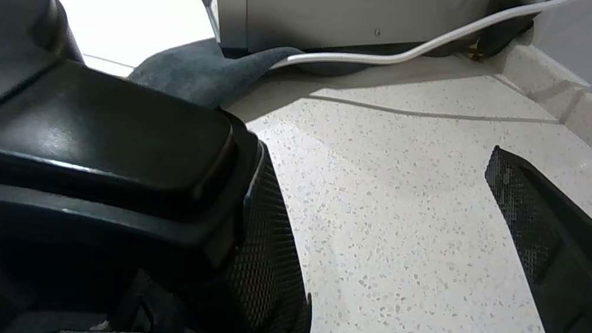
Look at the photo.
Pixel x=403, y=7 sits 0.43 metres from the camera.
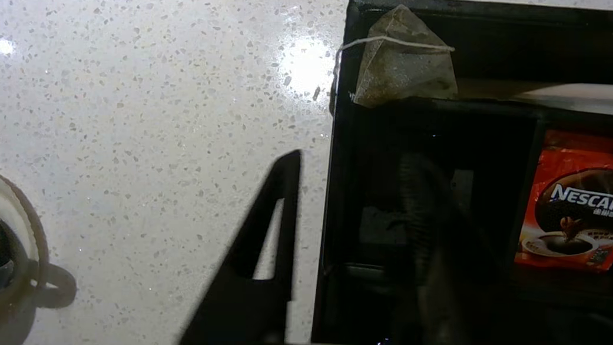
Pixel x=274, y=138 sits 0.24 metres from the camera.
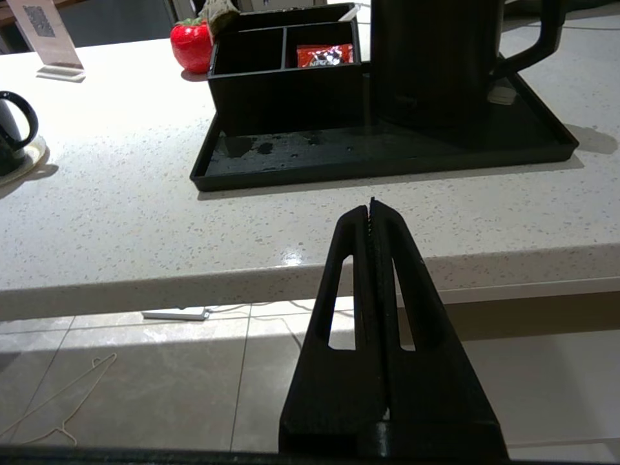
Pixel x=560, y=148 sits 0.34 metres from the camera.
